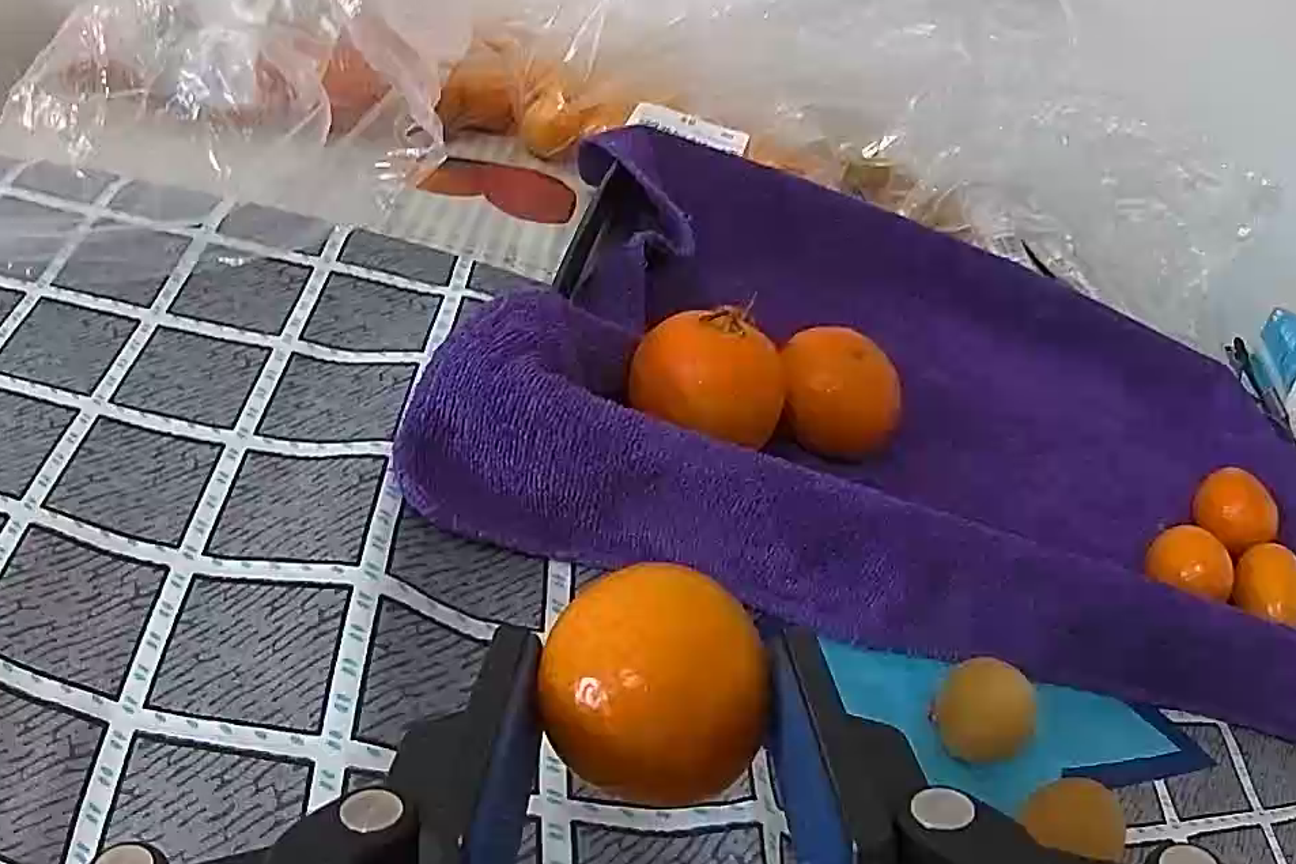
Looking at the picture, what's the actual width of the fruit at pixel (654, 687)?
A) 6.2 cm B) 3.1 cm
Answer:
B
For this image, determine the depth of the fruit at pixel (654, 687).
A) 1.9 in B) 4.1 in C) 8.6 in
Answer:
B
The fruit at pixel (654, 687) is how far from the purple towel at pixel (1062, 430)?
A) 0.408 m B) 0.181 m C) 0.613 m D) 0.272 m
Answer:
D
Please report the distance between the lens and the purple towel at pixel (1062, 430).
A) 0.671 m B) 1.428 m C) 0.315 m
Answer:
C
